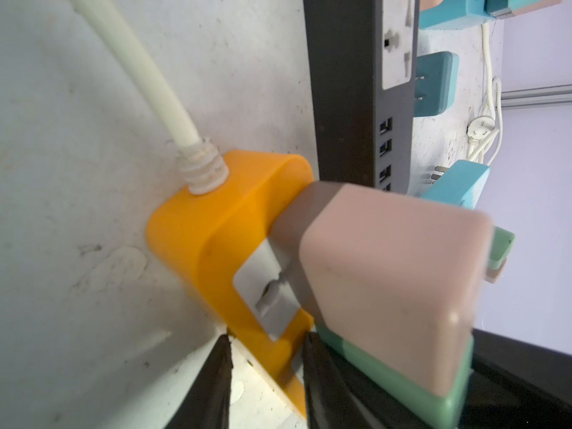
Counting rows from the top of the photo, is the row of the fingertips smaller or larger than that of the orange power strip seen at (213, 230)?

larger

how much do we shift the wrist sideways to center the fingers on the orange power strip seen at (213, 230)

left 0.5 inches

